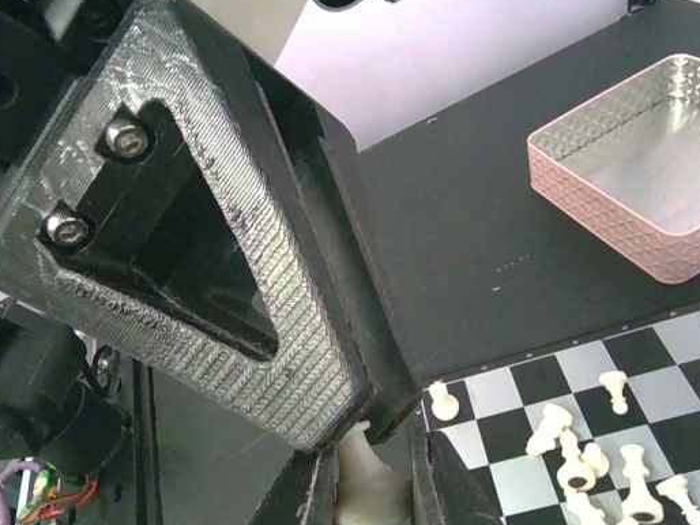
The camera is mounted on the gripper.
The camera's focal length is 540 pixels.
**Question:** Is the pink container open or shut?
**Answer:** The pink container is open.

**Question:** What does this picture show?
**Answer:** A black robot gripper holds a pale piece above a dark surface, near a checkered board with white chess pieces and a pink container.

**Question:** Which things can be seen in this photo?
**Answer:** A black gripper, white chess pieces, a checkered board, a pink tin and some coloured wires are in view.

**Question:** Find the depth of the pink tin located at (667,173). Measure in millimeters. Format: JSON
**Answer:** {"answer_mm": 447}

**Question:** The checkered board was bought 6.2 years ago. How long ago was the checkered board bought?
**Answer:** 6.2 years ago

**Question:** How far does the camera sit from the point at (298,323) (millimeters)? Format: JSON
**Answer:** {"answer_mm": 82}

